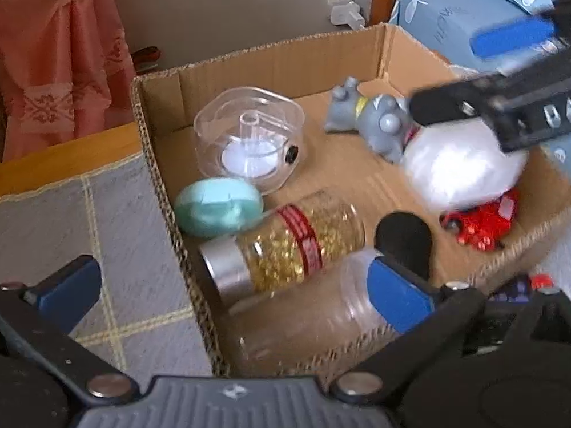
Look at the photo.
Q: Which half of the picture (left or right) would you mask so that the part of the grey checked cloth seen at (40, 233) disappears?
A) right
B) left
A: B
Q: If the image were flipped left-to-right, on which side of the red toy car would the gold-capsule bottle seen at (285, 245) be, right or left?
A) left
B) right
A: B
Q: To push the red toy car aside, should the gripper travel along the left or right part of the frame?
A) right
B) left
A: A
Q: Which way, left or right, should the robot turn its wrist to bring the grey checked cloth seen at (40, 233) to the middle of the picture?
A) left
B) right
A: A
